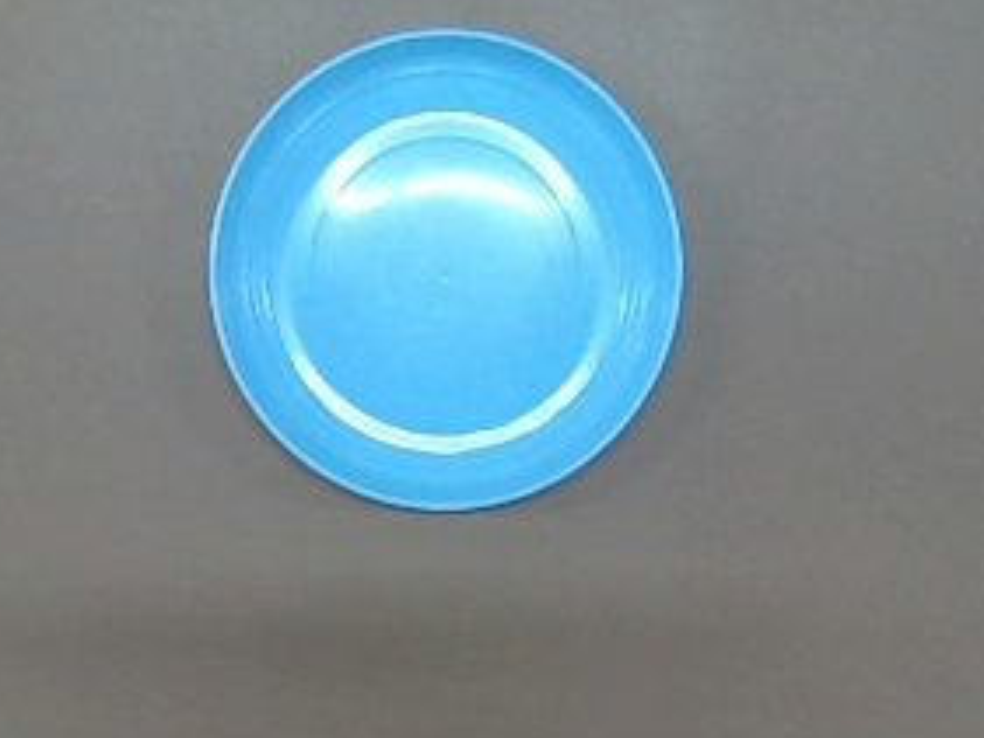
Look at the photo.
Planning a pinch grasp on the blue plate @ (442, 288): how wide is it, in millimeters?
The blue plate @ (442, 288): about 197 millimeters.

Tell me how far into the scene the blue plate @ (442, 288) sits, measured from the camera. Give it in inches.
Looks like 23.0 inches.

